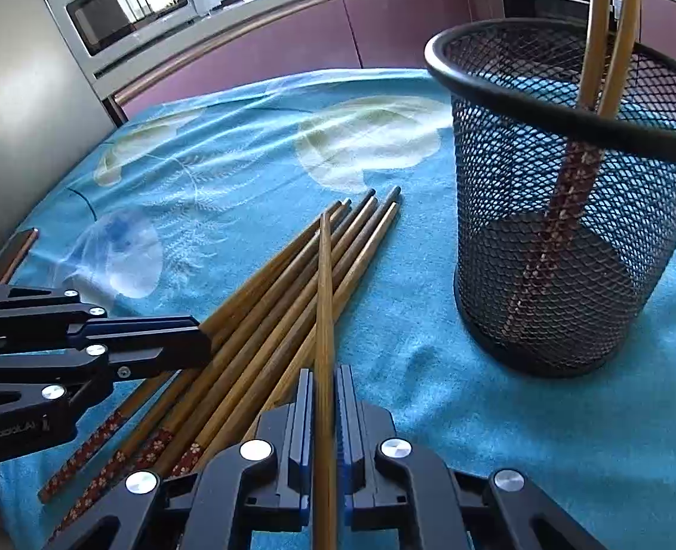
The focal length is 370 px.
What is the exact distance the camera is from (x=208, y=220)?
22.7cm

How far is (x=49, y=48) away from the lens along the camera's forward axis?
0.346 m

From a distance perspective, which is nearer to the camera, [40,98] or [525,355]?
[525,355]

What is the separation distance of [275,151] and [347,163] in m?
0.065

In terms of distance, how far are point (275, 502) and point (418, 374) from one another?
2.99 inches

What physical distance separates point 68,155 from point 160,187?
32.9cm

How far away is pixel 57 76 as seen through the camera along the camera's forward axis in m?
0.377

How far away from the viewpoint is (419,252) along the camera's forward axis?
16.7 centimetres

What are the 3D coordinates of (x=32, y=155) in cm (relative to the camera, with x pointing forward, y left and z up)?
(38.5, 45.2, 18.7)

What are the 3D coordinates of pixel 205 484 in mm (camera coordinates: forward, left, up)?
(65, 28, -44)

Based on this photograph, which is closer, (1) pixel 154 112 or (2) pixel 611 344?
(2) pixel 611 344

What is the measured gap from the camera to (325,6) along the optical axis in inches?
33.01

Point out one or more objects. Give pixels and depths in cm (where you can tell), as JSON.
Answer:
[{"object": "microwave", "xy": [133, 2], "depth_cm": 59.7}, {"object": "black mesh cup", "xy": [575, 247]}, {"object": "blue flower-print tablecloth", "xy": [617, 444], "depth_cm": 8.8}]

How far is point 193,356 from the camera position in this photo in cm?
14.1

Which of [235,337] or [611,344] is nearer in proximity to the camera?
[611,344]

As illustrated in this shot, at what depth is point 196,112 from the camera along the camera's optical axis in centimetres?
38.0

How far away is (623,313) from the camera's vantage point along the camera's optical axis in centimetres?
8.8

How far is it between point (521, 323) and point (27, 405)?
0.153 m
